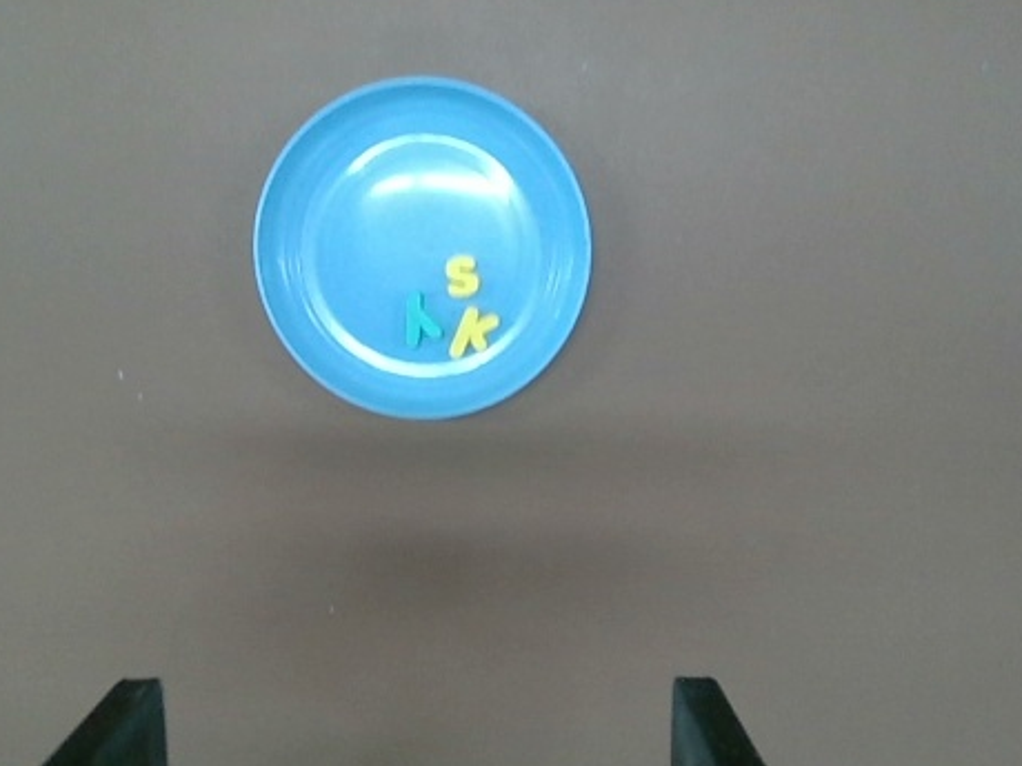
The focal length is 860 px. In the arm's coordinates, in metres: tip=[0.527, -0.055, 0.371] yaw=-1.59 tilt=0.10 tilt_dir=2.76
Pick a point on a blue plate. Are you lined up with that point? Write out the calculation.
Blue plate: at (421, 216)
Spot straight below the gripper: (480, 363)
Error right in the image ≈ -0.035 m
Error up in the image ≈ 0.088 m
Image right, in the arm's axes = (cos(yaw), sin(yaw)) = (cos(-1.59), sin(-1.59)) = (-0.019, -1.000)
Image up, in the arm's axes = (-sin(yaw), cos(yaw)) = (1.000, -0.019)
Move = error right × image right + error up × image up = -0.035 × (-0.019, -1.000) + 0.088 × (1.000, -0.019) = (0.089, 0.033) m
New position = tip + move = (0.527, -0.055) + (0.089, 0.033) = (0.616, -0.022) m
Distance to move = √(0.089² + 0.033²) = 0.095 m
Lined up (within 0.02 m)? 0.095 ≥ 0.02, so no
